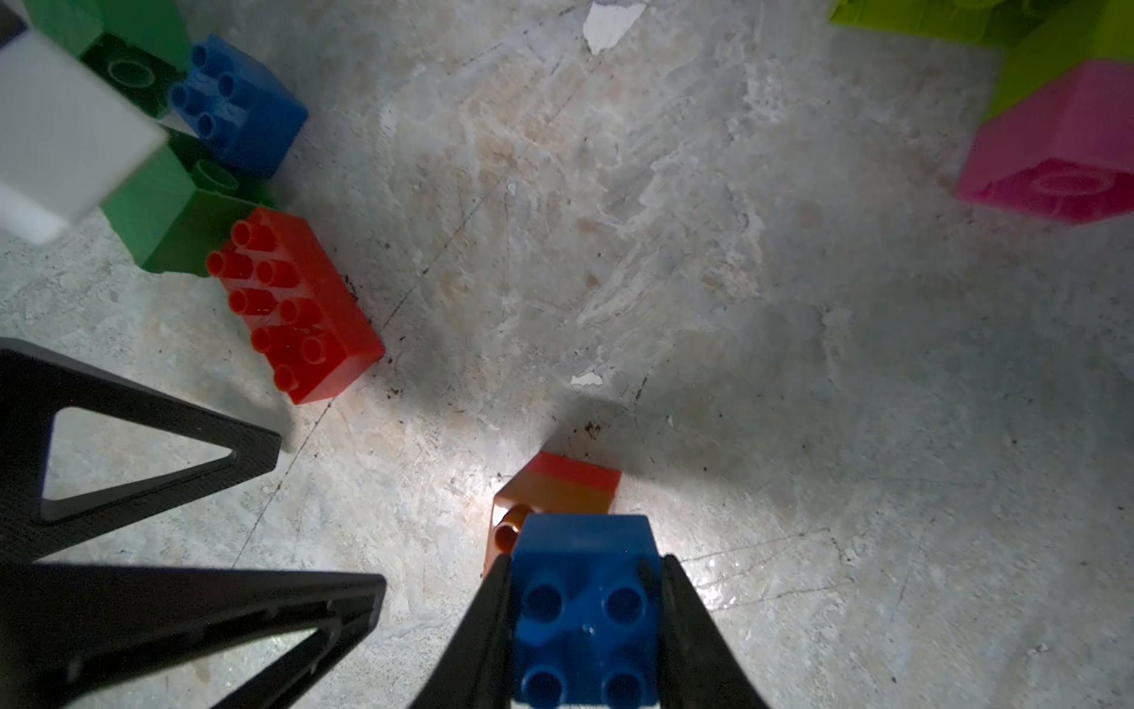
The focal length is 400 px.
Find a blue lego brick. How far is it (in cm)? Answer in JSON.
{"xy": [234, 101], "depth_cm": 14.5}
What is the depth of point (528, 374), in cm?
14.9
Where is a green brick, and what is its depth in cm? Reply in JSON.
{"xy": [175, 210], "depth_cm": 13.9}
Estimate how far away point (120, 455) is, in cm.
19.1
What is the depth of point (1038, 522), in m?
0.121
